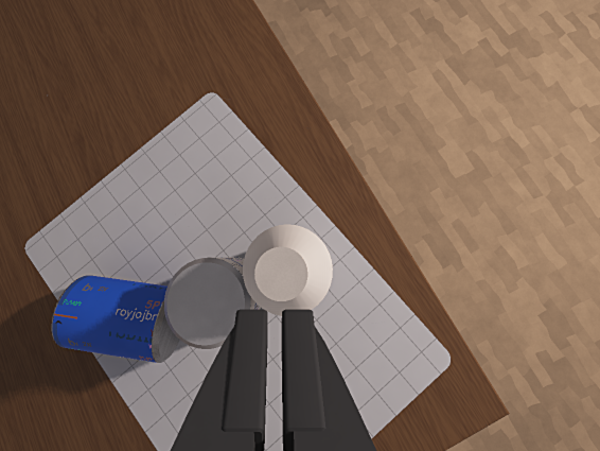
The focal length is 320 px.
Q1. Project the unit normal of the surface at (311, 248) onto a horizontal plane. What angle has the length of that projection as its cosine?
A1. around 28 degrees

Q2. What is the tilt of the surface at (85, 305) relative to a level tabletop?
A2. around 22 degrees

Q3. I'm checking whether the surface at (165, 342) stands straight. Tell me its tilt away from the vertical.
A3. around 0 degrees

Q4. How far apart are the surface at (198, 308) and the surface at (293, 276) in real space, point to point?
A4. around 12 cm

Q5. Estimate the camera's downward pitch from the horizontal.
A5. around 85 degrees

